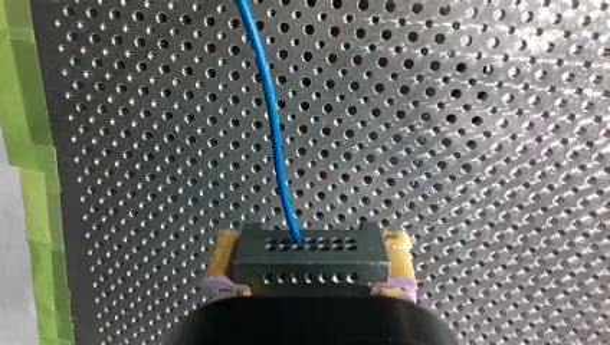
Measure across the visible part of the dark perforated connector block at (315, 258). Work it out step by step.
True span ≈ 4.1 cm
Opposite edges: (233, 260), (387, 258)
Span in the image = √((387 − 233)² + (260 − 258)²) = 154 px
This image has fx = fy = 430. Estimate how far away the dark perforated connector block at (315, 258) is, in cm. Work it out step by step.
Distance from the camera = focal length × true span ÷ span in the image = 430 × 4.1 ÷ 154 = 11.4 cm
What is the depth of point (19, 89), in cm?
38.9
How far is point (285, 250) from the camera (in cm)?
12.1
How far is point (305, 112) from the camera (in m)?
0.365
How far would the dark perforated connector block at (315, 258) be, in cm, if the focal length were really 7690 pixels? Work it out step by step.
Distance from the camera = focal length × true span ÷ span in the image = 7690 × 4.1 ÷ 154 = 204.7 cm
